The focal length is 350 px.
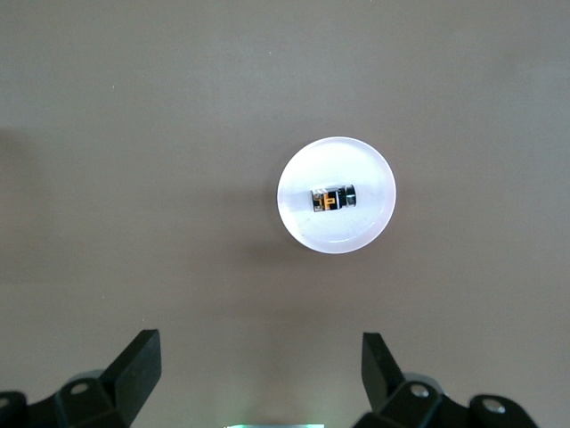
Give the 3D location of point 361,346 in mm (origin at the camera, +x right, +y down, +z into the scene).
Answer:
(134, 237, 622)

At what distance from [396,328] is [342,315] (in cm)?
10.2

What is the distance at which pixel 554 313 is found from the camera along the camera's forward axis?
60.8 cm

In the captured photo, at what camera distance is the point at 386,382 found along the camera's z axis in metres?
0.113

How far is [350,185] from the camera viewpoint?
54.2 centimetres

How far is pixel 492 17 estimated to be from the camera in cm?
49.7

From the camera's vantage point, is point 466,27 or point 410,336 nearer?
point 466,27

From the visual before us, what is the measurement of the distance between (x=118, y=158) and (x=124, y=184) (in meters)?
0.042

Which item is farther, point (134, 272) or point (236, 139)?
point (134, 272)

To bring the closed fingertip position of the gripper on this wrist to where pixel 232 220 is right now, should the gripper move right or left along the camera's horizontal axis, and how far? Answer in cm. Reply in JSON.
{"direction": "left", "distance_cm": 7.8}

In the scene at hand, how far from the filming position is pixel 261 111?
527 mm

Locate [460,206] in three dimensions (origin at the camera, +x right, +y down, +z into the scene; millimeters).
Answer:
(285, -15, 563)

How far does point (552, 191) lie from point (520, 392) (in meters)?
0.384

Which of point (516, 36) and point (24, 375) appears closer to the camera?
point (516, 36)

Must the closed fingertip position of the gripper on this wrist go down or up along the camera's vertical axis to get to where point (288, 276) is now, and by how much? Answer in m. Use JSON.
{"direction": "down", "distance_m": 0.045}

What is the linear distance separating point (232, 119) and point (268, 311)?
33.0 cm

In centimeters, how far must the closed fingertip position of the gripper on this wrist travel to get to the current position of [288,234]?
41.0

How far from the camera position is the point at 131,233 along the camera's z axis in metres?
0.571

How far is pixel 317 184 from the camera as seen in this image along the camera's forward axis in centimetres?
55.1

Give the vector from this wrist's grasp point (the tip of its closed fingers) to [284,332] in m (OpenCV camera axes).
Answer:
(0.006, 0.148, 0.451)

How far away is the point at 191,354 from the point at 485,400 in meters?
0.608

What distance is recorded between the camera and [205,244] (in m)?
0.577

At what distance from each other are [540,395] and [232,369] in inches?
22.94

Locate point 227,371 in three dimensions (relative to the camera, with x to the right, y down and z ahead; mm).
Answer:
(-110, 287, 633)

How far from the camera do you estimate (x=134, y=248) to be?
0.577 meters
